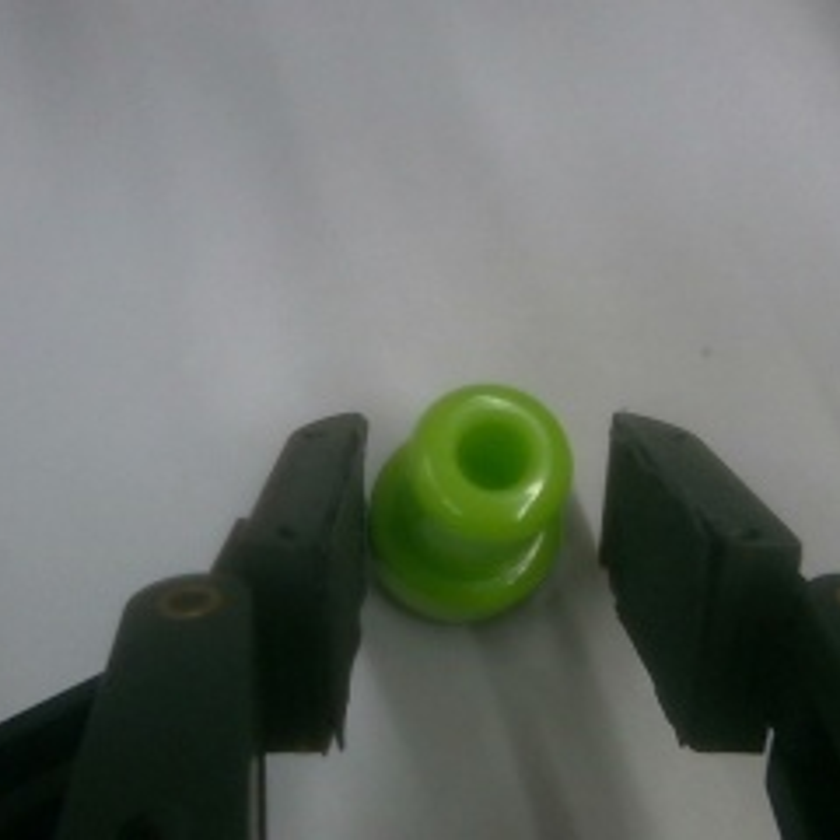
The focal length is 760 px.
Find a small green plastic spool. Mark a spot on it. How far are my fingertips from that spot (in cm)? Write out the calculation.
Where the fingertips would meet: pixel (479, 464), depth ≈ 11.2 cm
Small green plastic spool: pixel (474, 481), depth ≈ 7.9 cm
Forward = object depth − fingertip depth = 7.9 − 11.2 = -3.3 cm
Right of the fingertips ≈ -0.3 cm
Down from the fingertips ≈ 0.0 cm
Straight-line distance = √(forward² + right² + down²) = √((-3.3)² + (-0.3)² + 0.0²) = 3.3 cm
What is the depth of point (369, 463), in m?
0.118
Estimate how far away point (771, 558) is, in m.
0.064
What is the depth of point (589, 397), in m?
0.124
